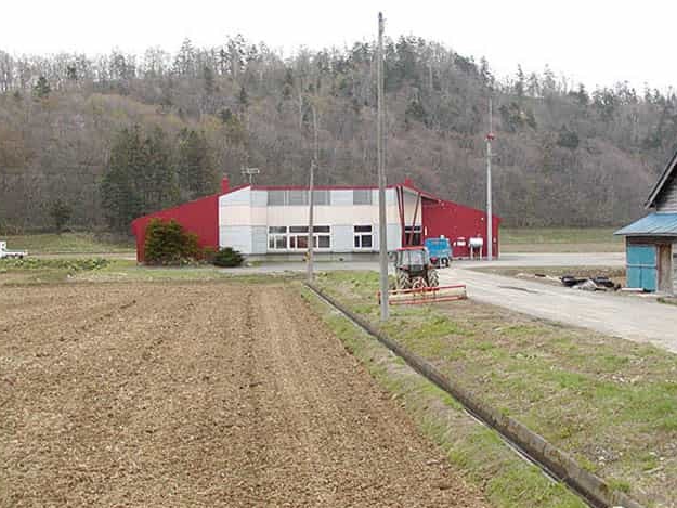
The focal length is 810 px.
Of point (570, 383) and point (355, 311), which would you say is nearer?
point (570, 383)

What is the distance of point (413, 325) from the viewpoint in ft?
62.8

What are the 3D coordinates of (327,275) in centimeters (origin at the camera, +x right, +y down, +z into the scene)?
(-56, 111, 4150)

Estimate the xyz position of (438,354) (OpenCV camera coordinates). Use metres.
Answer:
(1.84, 1.86, 14.93)

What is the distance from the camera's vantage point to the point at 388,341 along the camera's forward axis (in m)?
17.7

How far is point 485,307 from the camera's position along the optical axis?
23799mm

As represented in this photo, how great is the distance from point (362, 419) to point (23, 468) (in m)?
4.25

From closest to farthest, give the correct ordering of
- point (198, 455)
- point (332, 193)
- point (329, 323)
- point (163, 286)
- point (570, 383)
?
point (198, 455) < point (570, 383) < point (329, 323) < point (163, 286) < point (332, 193)

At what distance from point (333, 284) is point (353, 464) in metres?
27.0

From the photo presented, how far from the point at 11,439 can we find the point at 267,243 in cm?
4854

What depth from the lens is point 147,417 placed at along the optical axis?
1057 cm

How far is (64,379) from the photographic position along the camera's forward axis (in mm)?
13341

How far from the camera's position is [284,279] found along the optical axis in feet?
141

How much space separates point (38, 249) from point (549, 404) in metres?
74.1

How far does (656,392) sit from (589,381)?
3.91 feet

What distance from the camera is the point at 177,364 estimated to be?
14986mm

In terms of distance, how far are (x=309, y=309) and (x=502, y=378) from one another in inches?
586

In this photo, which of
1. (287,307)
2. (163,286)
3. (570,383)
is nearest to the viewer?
(570,383)

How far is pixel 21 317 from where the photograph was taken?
2382 centimetres

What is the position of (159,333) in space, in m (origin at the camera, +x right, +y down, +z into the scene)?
(-4.38, 1.94, 19.83)

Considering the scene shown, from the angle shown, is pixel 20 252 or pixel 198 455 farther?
pixel 20 252

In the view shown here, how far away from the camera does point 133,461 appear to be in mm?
8466

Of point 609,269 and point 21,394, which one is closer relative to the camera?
point 21,394
